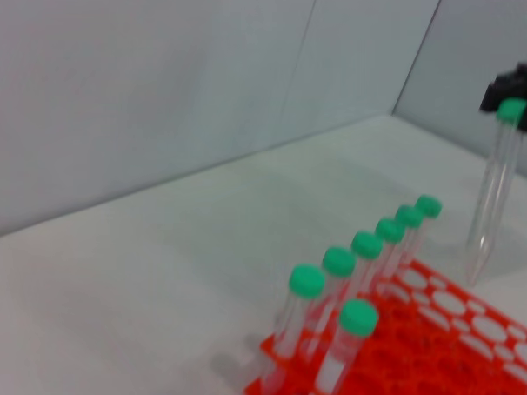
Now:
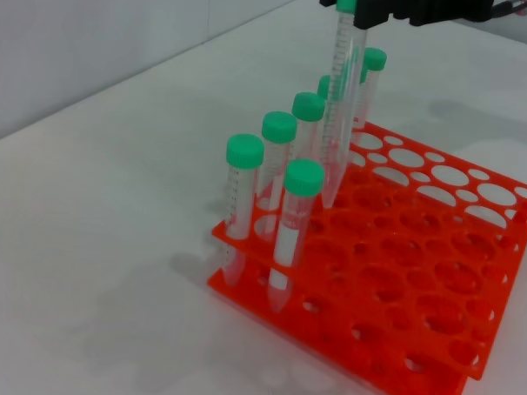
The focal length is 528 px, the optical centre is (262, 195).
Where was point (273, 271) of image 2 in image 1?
[311, 394]
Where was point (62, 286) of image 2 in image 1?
[113, 365]
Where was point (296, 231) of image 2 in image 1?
[342, 364]
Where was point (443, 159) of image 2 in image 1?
[484, 310]
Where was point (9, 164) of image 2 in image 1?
[85, 235]
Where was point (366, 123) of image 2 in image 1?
[413, 261]
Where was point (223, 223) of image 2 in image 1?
[272, 338]
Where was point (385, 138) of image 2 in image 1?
[430, 278]
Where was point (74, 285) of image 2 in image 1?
[124, 367]
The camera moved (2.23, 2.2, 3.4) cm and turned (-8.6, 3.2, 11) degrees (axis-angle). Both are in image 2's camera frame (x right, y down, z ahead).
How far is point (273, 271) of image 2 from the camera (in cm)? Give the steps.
Same point in image 1: (311, 394)
Lens distortion: small
With the camera's turn undone = (311, 394) rotated by (8.6, -3.2, -11) degrees = (308, 298)
Disparity in x = 308 - 273 = 35 px
Pixels from centre = 308 - 262 = 46 px
Depth = (focal length · move right - pixels from centre · move ahead) / disparity = (528 · 2.23 - 46 · 3.4) / 35 = (1177.44 - 156.4) / 35 = 1021.04 / 35 = 29.2 cm
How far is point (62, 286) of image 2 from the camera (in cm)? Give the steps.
Same point in image 1: (113, 365)
Lens distortion: small
With the camera's turn undone = (113, 365) rotated by (8.6, -3.2, -11) degrees = (115, 310)
Disparity in x = 115 - 62 = 53 px
Pixels from centre = 115 - 262 = -147 px
Depth = (focal length · move right - pixels from centre · move ahead) / disparity = (528 · 2.23 - (-147) · 3.4) / 53 = (1177.44 - (-499.8)) / 53 = 1677.24 / 53 = 31.6 cm
